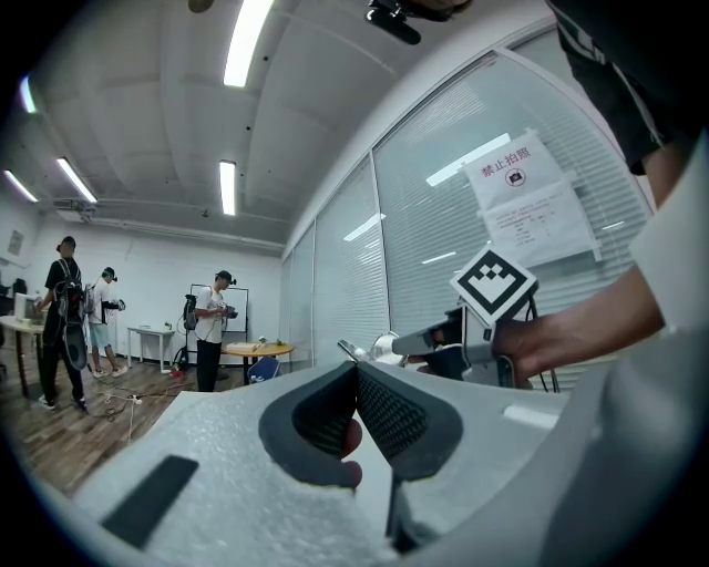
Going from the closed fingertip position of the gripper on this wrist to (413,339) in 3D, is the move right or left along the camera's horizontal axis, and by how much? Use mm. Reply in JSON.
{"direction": "right", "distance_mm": 66}

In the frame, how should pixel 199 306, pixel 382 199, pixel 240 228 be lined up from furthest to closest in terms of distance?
1. pixel 240 228
2. pixel 199 306
3. pixel 382 199

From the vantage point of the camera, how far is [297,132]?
6.025 feet

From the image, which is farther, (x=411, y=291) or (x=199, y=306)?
(x=199, y=306)

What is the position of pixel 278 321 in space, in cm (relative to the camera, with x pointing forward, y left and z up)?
(347.3, 169.4, -93.3)

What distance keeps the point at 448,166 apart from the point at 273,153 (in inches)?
107.65

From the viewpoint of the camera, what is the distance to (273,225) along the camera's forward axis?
3.668 meters

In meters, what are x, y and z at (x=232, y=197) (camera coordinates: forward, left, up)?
(1.983, 1.796, 1.204)

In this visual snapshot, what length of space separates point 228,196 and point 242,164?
2.951 feet

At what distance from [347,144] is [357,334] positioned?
1.871 meters

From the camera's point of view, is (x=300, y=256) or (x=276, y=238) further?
(x=276, y=238)

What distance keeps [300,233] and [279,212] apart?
67.07 inches

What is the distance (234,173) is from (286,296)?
82.91 inches

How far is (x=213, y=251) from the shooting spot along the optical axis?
120.28 inches

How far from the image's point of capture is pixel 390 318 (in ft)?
2.668

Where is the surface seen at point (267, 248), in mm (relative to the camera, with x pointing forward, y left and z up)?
(3614, 2036, 728)

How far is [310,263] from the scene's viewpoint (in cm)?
193.4

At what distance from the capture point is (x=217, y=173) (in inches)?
89.43

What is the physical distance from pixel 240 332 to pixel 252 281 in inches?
44.61

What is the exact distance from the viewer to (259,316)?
3315mm

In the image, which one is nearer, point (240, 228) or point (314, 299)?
point (314, 299)

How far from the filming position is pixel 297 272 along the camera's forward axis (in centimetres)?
241.4

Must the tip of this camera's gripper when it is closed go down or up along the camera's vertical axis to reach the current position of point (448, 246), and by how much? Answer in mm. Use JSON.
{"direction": "up", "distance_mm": 187}

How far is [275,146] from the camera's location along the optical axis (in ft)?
6.601

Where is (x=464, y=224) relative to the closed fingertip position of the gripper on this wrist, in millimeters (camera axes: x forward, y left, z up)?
(445, -410, 265)

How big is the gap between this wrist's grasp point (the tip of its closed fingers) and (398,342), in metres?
0.125

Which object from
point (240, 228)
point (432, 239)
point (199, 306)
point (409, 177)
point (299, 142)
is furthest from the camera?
point (240, 228)
